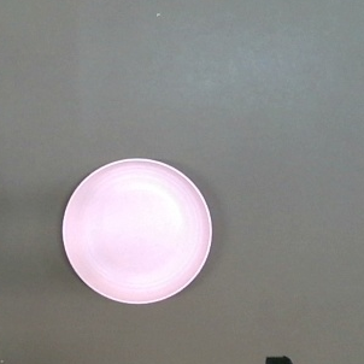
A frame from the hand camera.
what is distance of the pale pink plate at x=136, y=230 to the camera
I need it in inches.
24.7 in
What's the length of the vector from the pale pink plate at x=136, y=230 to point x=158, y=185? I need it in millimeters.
69 mm
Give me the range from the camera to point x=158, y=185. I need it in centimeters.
62.1 cm
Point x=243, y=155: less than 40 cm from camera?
no
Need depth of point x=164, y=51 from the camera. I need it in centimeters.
60.9 cm
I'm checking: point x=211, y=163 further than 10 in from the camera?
yes
